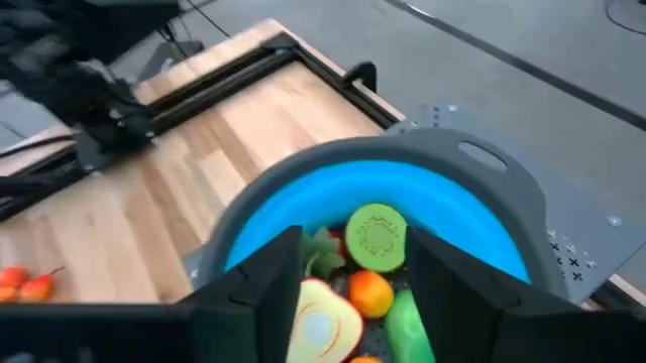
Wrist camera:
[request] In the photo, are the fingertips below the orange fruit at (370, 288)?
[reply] No
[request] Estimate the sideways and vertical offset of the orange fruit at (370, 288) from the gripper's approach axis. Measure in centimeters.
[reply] Right 2.2 cm and down 9.3 cm
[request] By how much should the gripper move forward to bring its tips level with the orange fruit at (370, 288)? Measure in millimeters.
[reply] 91 mm
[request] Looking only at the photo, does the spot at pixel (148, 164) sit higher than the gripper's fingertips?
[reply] Yes
